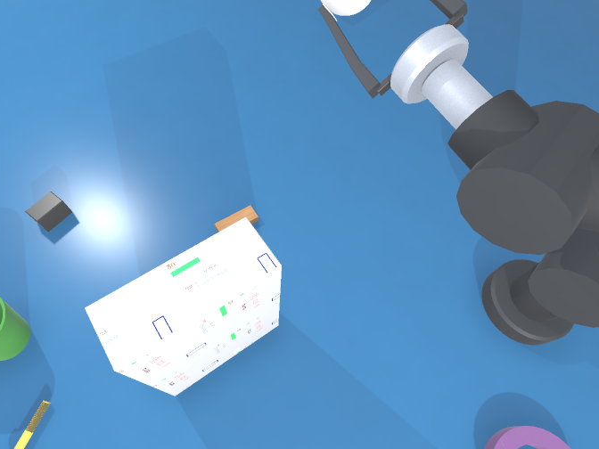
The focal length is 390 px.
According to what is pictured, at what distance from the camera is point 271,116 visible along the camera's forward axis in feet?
2.384

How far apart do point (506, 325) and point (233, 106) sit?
57.3cm

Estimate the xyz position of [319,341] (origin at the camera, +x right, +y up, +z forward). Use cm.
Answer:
(2.8, -16.0, 53.8)

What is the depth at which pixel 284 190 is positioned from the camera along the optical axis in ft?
2.136

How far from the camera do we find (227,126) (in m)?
0.708

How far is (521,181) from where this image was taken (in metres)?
0.292

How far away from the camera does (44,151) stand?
65.9 cm

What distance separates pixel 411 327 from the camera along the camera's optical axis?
1.821ft

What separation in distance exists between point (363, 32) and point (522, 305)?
63.9cm

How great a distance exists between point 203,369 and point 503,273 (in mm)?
429

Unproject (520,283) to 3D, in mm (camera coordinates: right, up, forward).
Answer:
(295, -79, 530)

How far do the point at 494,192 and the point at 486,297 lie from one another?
11.90 inches

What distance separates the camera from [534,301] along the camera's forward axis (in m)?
0.507

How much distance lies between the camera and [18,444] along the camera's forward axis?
44.9cm

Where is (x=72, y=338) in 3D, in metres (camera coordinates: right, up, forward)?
(-0.302, -0.151, 0.520)

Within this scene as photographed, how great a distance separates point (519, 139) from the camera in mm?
315
